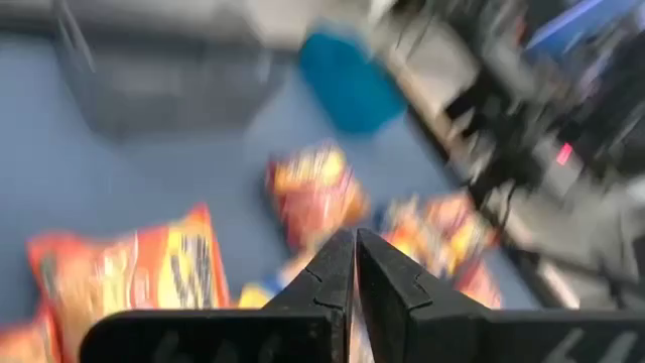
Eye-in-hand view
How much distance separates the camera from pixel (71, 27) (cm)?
About 24.8 cm.
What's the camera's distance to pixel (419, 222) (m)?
About 0.459 m.
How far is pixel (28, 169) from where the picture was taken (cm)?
About 24.5 cm.
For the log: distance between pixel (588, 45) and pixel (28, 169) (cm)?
About 68.9 cm.
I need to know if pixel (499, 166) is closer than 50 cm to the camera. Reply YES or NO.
NO.
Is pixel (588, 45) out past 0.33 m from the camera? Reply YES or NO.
YES.
